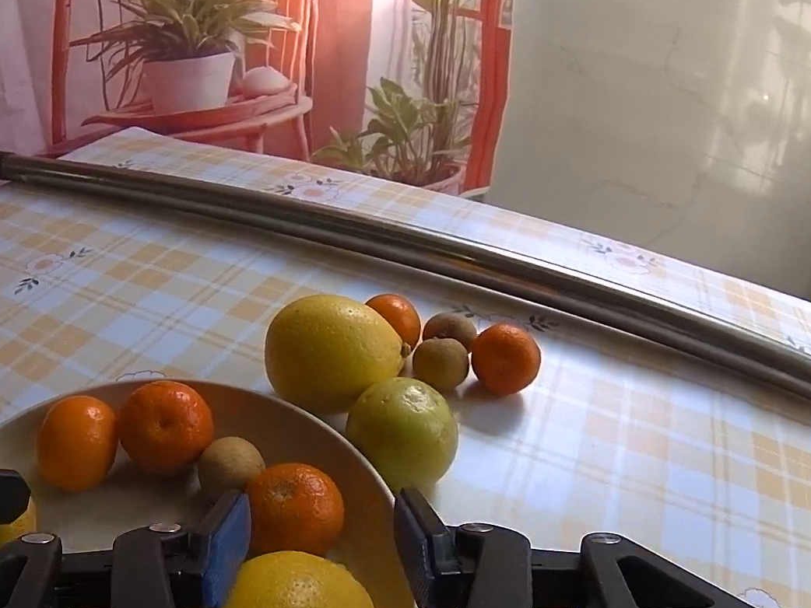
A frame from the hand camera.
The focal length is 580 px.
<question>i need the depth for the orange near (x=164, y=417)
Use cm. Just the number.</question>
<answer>22.5</answer>
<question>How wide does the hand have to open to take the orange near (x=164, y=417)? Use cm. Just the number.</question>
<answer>3.8</answer>
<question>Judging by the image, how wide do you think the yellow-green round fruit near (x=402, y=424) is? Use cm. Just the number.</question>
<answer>3.9</answer>
